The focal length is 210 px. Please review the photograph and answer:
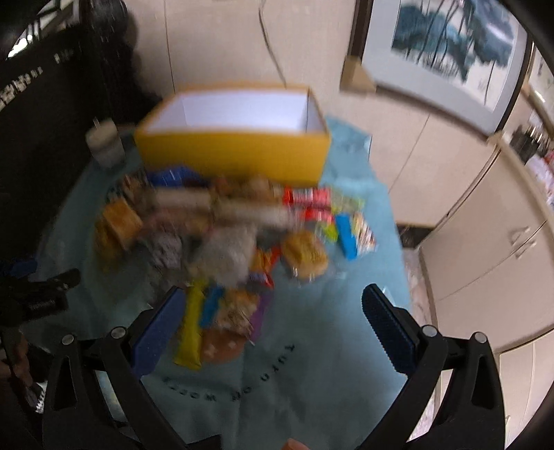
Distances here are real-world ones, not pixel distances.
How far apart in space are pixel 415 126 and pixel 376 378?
0.703m

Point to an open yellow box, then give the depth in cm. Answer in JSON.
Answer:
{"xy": [235, 149], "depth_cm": 30.6}

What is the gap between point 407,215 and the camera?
0.920 meters

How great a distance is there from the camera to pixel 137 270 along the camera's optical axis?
0.890 feet

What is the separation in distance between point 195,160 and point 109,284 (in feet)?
0.819

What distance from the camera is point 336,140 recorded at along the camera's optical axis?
480mm

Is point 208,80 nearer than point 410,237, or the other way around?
point 208,80

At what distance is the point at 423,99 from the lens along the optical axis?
1.376 ft

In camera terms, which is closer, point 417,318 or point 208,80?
point 208,80

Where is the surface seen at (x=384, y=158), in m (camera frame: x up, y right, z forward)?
(0.242, 0.392, 0.661)

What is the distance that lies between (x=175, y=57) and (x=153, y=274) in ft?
1.822

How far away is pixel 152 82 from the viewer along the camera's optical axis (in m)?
0.444

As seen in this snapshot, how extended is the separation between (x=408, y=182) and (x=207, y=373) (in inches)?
35.62

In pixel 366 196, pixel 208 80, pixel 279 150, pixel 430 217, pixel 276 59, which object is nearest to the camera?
pixel 279 150

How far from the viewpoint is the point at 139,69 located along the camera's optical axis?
398 millimetres

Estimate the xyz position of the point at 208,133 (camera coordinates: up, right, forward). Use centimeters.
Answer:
(13.6, -9.7, 28.0)

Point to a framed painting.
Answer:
(447,44)

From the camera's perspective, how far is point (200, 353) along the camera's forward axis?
0.214 metres

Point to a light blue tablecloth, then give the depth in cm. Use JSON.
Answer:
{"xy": [311, 363], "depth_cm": 21.5}

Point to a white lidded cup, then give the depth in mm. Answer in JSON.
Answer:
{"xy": [104, 142], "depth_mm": 317}

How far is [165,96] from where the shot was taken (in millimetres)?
492
